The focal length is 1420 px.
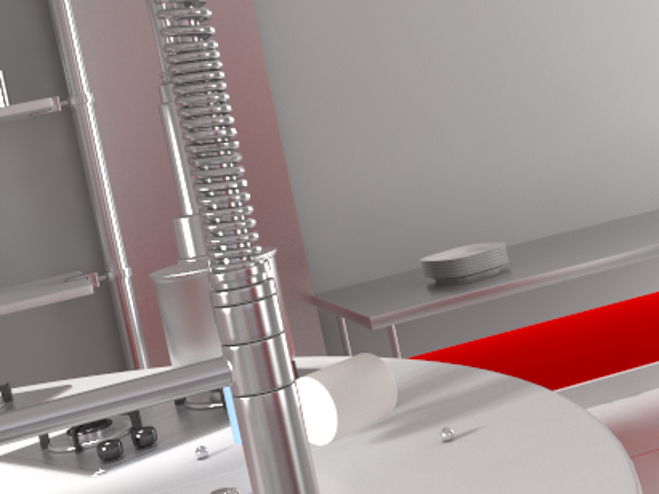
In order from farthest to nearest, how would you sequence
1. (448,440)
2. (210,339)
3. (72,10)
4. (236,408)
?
(72,10)
(210,339)
(448,440)
(236,408)

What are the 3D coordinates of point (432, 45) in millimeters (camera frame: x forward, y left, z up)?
(4632, -337, 661)

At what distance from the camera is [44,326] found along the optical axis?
4398mm

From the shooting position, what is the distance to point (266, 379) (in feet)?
2.90

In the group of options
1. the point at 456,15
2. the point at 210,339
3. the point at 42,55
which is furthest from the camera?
the point at 456,15

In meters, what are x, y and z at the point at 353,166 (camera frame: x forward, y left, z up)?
(4.59, -0.08, 0.26)

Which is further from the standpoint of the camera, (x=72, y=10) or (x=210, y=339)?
(x=72, y=10)

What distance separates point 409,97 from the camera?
4.62 meters

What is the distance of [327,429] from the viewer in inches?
63.4

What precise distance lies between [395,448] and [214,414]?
0.44m

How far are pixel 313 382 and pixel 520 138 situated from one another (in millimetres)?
3216

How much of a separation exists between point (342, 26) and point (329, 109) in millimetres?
273

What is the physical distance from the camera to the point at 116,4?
4.32m

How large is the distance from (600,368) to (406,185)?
1.10m

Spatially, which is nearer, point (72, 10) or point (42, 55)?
point (72, 10)

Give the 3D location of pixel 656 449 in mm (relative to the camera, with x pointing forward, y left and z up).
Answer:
(4446, -1020, -631)

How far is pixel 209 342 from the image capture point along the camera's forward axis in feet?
6.63

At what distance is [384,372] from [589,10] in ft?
11.0

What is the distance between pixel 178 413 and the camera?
2.07 meters

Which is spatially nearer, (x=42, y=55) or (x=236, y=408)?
(x=236, y=408)

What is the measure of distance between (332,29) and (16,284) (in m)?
1.26

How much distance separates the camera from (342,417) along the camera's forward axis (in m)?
1.60

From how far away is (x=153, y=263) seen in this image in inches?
173
